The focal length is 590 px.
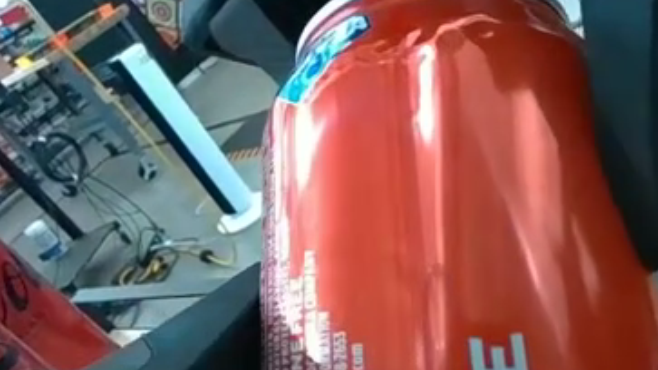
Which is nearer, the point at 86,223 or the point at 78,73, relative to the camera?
the point at 86,223

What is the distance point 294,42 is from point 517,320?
9.7 centimetres

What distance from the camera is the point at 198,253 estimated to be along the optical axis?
9.390 feet

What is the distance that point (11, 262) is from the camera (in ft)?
1.00

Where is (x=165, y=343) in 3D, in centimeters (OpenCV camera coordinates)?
(-2.0, 2.0, 7.6)

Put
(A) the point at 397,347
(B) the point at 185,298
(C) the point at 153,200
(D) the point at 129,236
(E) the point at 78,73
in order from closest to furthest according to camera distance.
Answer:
(A) the point at 397,347, (B) the point at 185,298, (D) the point at 129,236, (C) the point at 153,200, (E) the point at 78,73

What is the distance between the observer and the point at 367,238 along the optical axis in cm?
7.5

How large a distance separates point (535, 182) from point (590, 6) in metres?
0.03

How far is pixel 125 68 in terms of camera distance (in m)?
2.52

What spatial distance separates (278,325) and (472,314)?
28 mm

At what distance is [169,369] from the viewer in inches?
2.70

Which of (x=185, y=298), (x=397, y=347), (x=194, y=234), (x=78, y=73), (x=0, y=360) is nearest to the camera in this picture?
(x=397, y=347)

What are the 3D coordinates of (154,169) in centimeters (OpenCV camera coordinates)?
(-115.7, -10.3, 416.7)

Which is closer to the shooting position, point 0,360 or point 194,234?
point 0,360

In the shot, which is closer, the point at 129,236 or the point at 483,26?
the point at 483,26

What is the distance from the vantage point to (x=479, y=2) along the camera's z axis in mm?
87

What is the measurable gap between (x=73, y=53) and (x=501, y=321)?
426.5 centimetres

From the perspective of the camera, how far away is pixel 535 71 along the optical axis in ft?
0.26

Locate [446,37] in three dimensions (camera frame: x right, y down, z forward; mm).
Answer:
(17, -21, 82)

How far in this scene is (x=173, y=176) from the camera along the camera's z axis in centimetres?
391.3

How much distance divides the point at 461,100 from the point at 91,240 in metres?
3.55

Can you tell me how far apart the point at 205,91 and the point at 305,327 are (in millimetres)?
5347

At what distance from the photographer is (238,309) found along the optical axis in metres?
0.09
